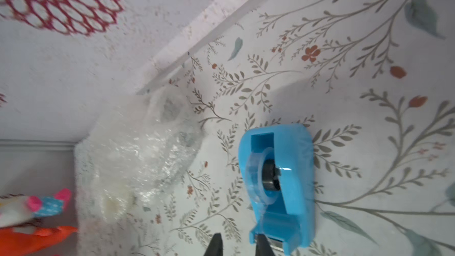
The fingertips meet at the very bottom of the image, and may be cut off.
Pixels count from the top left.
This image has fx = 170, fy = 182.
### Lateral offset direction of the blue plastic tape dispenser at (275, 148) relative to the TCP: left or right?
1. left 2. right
2.

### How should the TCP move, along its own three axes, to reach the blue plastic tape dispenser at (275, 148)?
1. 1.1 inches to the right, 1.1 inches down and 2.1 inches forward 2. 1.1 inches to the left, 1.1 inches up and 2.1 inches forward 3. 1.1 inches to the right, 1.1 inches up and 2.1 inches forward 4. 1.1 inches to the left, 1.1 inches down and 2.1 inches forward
3.

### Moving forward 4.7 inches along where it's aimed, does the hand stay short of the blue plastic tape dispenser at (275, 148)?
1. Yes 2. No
2.

